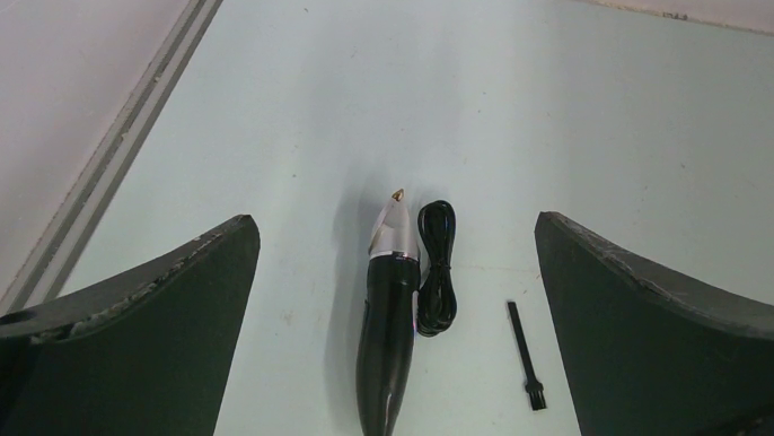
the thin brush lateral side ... Right
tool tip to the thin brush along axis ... 2.2 centimetres
